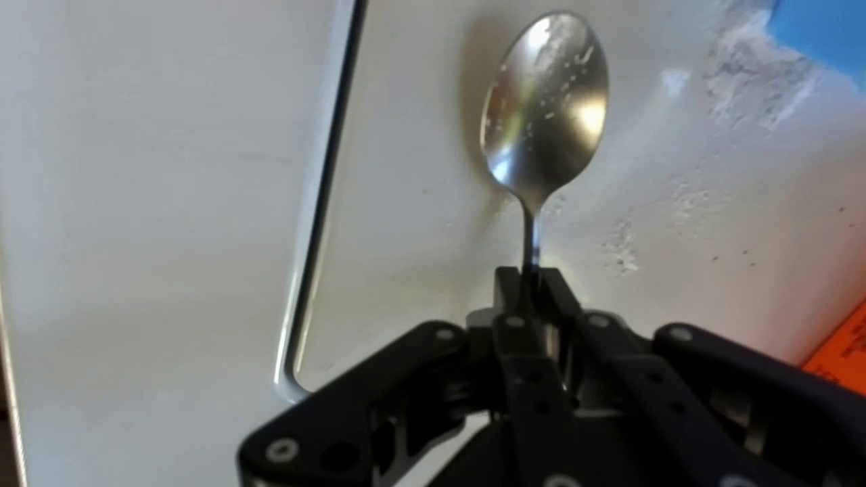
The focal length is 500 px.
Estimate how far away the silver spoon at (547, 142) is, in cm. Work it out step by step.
Physical size: about 3.6 cm
Endpoints: (483, 113), (589, 162)
Apparent size = sqrt((589 - 483)^2 + (162 - 113)^2) = 117 px
Depth = focal length * physical size / apparent size = 500 * 3.6 / 117 = 15.4 cm
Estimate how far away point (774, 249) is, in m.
0.213
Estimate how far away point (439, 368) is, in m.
0.111
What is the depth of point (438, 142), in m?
0.150
